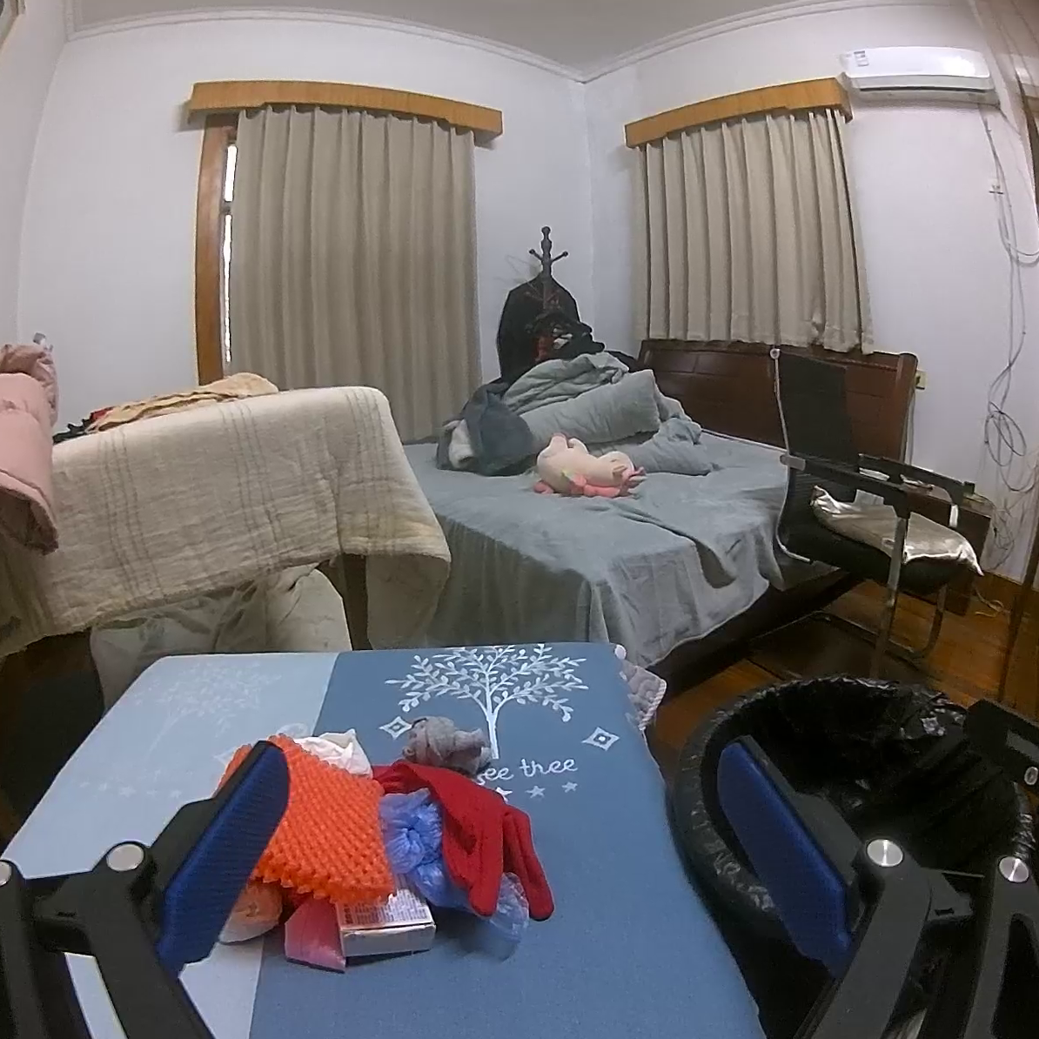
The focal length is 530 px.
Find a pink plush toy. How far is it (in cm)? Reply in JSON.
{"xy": [568, 469], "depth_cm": 143.3}
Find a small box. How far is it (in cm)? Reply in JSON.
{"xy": [398, 925], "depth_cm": 25.7}
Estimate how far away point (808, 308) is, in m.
2.11
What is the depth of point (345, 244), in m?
2.29
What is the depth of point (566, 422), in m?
1.81
